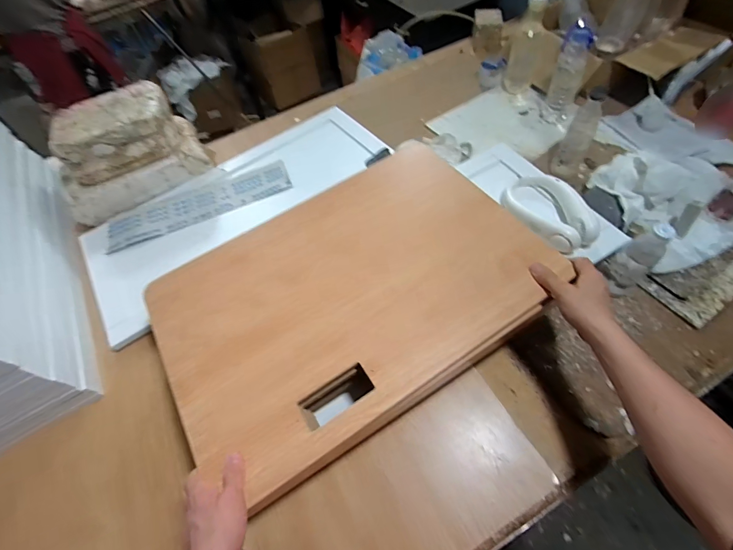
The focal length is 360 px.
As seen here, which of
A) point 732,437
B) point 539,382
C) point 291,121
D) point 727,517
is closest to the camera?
point 727,517

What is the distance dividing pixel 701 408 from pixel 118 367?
881 millimetres

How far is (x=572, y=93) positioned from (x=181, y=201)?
3.385 ft

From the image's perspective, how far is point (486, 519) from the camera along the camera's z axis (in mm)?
512

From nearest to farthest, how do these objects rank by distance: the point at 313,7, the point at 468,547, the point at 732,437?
the point at 732,437 → the point at 468,547 → the point at 313,7

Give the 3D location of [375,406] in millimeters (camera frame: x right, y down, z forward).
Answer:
(11, 166, 449)

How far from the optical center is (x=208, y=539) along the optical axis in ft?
1.160

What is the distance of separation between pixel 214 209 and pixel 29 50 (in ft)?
5.075

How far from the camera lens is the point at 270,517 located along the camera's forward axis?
1.739 feet

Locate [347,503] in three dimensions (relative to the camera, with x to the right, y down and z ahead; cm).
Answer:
(-2.9, 34.4, 53.5)

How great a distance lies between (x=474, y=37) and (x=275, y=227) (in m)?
1.066

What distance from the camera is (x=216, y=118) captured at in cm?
228.3

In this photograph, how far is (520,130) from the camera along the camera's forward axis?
98.5cm

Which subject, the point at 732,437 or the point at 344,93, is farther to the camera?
the point at 344,93

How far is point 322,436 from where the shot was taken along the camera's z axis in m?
0.438

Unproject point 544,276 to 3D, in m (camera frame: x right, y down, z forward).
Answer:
(0.255, 0.002, 0.511)

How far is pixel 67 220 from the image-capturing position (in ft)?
2.931

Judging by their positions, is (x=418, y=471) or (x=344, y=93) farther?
(x=344, y=93)

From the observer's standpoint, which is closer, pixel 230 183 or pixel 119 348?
pixel 119 348

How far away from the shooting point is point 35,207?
2.657ft

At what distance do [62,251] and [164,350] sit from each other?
508 millimetres

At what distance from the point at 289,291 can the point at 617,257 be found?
0.579 m

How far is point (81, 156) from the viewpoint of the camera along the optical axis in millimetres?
774
